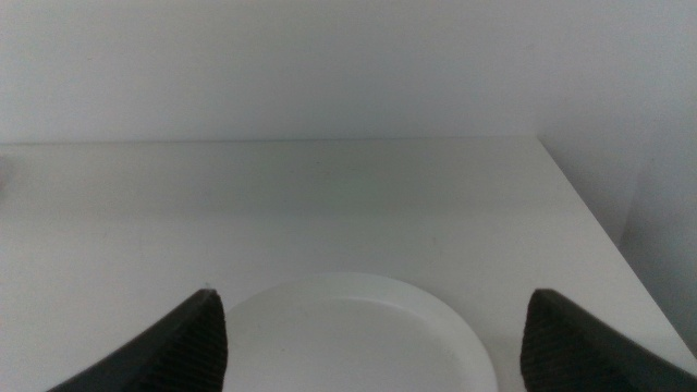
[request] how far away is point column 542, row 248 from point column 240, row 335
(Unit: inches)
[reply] They're about 10.2 in apart.
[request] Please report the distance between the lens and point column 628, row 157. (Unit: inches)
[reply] It's roughly 25.2 in from the lens.
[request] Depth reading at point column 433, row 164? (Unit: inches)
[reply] 22.4 in from the camera.
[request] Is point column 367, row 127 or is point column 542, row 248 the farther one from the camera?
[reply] I'd go with point column 367, row 127.
